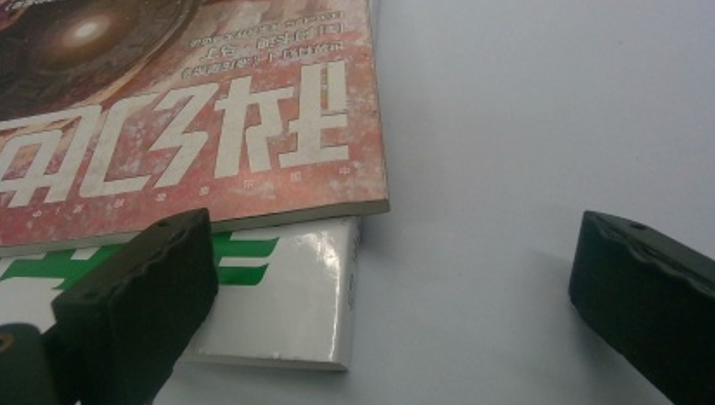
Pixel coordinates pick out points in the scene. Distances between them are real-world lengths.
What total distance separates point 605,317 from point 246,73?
122mm

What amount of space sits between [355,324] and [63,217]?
9.1 cm

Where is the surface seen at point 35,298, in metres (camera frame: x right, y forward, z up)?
(-0.088, 0.103, -0.026)

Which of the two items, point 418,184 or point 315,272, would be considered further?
point 418,184

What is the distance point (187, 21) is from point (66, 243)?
0.318 feet

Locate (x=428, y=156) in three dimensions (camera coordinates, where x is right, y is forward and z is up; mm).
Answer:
(24, 129, 16)

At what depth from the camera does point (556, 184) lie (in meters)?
0.12

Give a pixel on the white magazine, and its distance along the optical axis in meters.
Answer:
[289,307], 0.092 meters

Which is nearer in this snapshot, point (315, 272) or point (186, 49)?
point (315, 272)

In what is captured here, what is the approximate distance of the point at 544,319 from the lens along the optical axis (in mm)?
98

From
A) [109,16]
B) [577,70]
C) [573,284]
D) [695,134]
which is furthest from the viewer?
[109,16]

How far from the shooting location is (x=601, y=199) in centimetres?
11.1

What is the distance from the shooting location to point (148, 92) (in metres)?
0.13

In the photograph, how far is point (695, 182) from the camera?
11.0 centimetres

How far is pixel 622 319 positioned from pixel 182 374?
0.11m

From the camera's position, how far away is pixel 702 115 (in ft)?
0.40

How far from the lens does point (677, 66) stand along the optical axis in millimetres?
131

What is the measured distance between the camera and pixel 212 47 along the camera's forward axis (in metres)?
0.14
